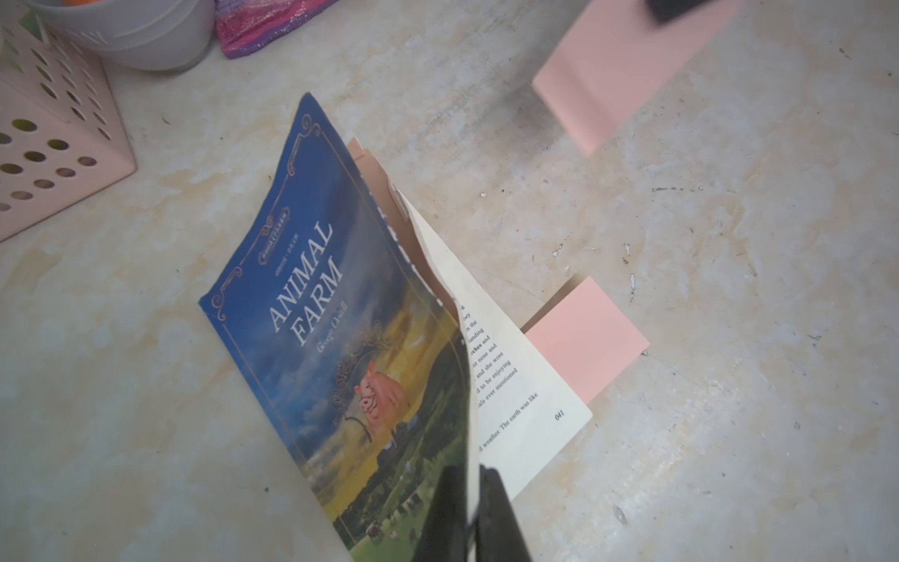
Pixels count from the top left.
| the pink sticky note near 588,340 width across | 5 centimetres |
| distance from the page near 532,412 to the blue paperback book near 342,338 | 11 centimetres |
